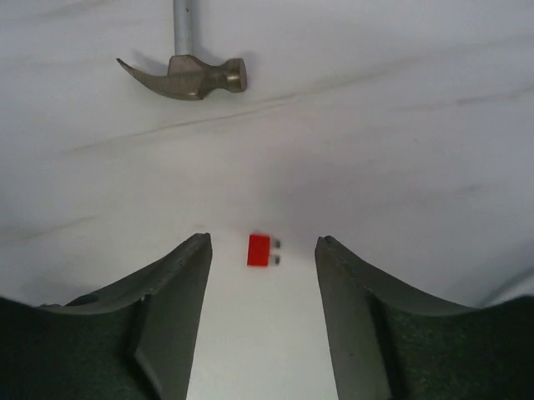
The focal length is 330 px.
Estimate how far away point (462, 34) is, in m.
0.196
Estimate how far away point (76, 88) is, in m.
0.226
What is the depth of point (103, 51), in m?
0.226
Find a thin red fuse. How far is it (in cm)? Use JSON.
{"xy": [260, 243], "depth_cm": 19.7}
